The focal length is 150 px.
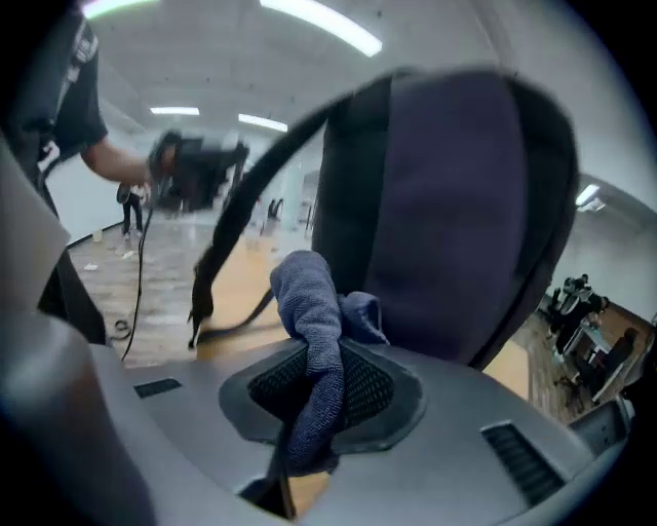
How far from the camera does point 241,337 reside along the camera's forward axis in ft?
0.915

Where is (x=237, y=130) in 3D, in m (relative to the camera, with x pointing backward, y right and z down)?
(-3.384, -2.586, -3.809)

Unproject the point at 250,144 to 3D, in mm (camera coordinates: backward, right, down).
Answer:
(-3748, -2248, -3500)

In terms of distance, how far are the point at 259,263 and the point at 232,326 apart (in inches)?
12.32

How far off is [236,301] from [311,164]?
5415mm

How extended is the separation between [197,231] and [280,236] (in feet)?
12.522

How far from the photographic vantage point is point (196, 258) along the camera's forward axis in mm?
1944

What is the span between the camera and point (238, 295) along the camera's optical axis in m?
0.379

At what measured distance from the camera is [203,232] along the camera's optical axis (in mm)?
3128

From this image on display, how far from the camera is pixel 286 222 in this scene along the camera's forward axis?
543.2cm

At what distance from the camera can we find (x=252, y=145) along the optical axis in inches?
148.51

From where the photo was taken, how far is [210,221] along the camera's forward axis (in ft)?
13.018

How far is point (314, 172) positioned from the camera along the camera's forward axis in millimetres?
4686

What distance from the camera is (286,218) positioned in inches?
210.89

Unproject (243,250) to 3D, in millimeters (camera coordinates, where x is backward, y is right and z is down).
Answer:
(-667, -379, -49)
